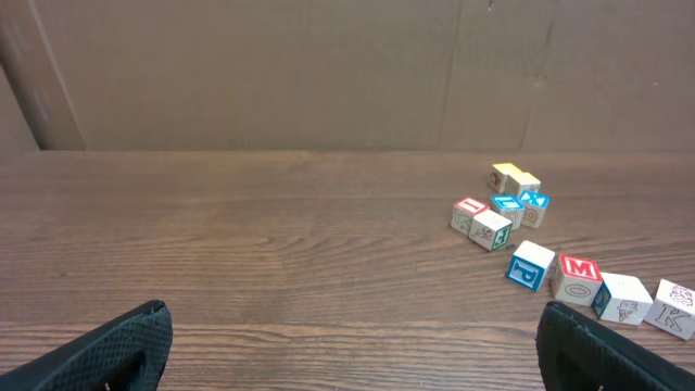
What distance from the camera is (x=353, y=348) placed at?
276mm

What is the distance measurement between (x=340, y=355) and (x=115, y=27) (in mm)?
582

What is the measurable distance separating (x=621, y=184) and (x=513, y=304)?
13.41 inches

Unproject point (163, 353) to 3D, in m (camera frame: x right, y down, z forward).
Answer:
(-0.045, 0.038, 0.085)

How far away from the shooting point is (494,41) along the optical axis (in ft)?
1.75

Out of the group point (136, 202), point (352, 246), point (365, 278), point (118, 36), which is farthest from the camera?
point (118, 36)

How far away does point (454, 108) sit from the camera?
58.5cm

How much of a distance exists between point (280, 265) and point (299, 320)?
0.244ft

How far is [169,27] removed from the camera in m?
0.53

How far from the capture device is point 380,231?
41.0 centimetres

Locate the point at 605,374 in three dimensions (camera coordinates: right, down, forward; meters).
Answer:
(0.048, 0.033, 0.065)

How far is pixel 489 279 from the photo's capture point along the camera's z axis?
343mm

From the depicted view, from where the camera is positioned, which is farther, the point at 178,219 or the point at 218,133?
the point at 218,133

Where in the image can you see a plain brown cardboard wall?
(272, 75)

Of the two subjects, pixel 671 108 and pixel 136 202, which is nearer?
pixel 136 202

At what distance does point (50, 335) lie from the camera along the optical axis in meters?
0.28

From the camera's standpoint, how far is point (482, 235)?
0.38 metres

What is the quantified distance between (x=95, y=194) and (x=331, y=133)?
0.36 m
